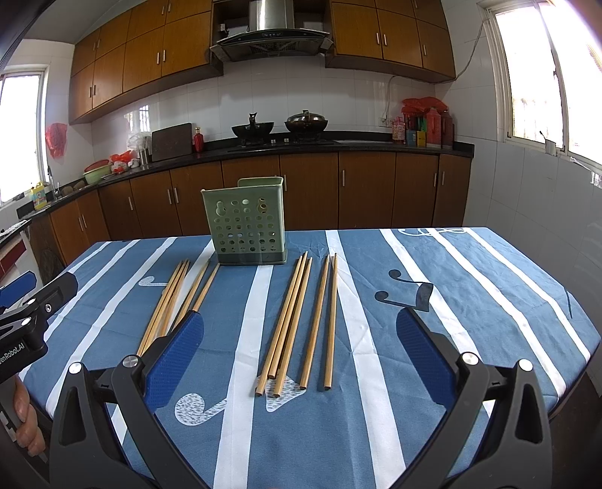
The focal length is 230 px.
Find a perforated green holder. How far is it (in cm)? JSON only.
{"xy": [245, 216], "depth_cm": 37.6}
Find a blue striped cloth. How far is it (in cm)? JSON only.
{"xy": [496, 304], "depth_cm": 26.7}
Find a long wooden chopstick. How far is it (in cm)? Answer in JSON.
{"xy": [327, 262], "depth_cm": 41.1}
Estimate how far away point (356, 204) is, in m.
1.591
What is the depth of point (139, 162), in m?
1.734
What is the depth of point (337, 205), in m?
1.584
